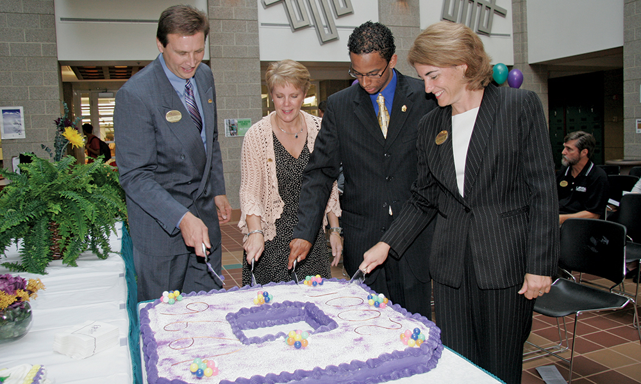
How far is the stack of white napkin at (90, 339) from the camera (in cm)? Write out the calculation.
Edges: (56, 351), (117, 326)
Real size ≈ 17.0 cm
Apparent size = √((117 - 56)² + (351 - 326)²) = 66 px
Focal length ≈ 480 px
Distance = focal length · real size / apparent size = 480 · 17.0 / 66 = 123.6 cm
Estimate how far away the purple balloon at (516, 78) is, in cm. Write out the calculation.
Edges: (515, 68), (515, 88)
Real size ≈ 32.5 cm
Apparent size = 88 - 68 = 20 px
Distance = focal length · real size / apparent size = 480 · 32.5 / 20 = 780.0 cm
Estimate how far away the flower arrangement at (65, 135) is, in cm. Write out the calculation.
Edges: (78, 117), (55, 161)
Real size ≈ 27.4 cm
Apparent size = √((78 - 55)² + (161 - 117)²) = 50 px
Distance = focal length · real size / apparent size = 480 · 27.4 / 50 = 263.0 cm
